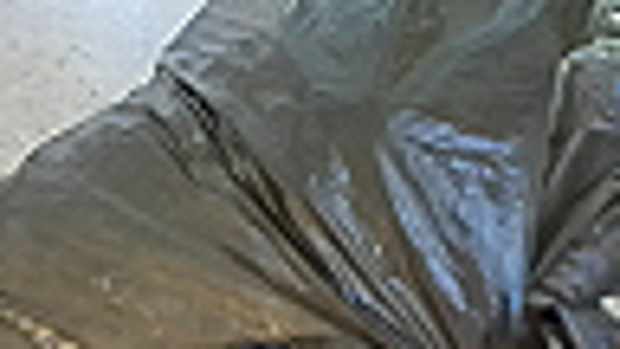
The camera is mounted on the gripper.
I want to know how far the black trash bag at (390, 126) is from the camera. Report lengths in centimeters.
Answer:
14 cm.
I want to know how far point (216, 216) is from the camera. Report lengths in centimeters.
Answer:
15 cm.
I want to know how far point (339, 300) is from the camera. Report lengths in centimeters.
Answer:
13 cm.
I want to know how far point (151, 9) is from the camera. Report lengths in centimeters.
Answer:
76 cm.
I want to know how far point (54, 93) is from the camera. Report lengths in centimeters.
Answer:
71 cm.
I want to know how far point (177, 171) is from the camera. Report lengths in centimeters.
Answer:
16 cm.
